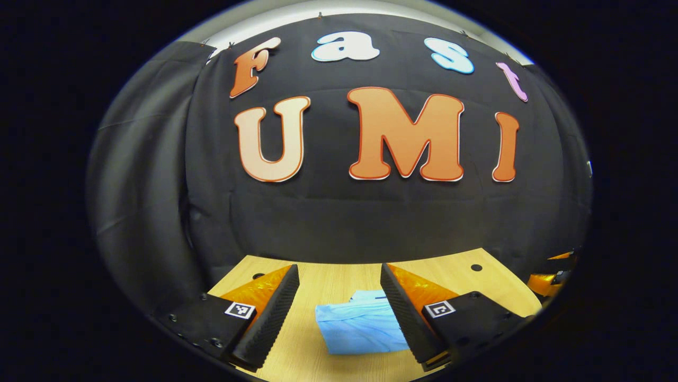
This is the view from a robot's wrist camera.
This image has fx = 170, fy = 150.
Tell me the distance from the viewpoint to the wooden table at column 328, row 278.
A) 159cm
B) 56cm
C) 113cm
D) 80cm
B)

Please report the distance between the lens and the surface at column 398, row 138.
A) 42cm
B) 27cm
A)

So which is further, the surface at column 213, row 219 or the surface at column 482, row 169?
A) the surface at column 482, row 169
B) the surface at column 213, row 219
B)

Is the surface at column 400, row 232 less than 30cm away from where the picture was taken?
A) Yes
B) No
B)

